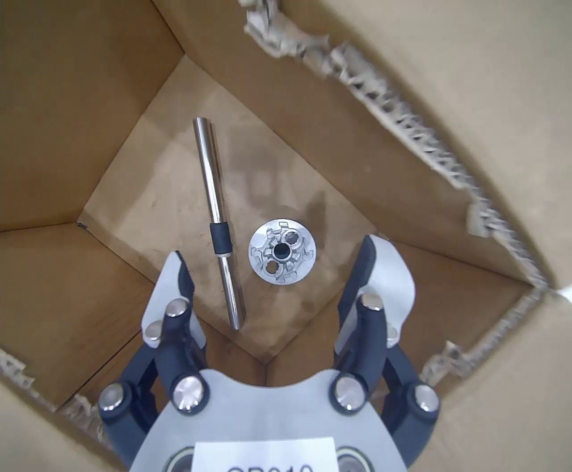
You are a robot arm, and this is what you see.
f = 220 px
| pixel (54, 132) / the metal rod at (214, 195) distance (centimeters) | 13.3 |
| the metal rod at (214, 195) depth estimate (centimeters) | 22.2 |
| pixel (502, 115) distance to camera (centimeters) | 7.4 |
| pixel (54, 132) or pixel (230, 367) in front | pixel (54, 132) |
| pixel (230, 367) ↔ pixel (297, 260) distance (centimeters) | 14.4 |
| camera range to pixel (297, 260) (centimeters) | 19.6 |
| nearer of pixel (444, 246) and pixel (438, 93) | pixel (438, 93) |
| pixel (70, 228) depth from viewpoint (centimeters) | 22.5 |
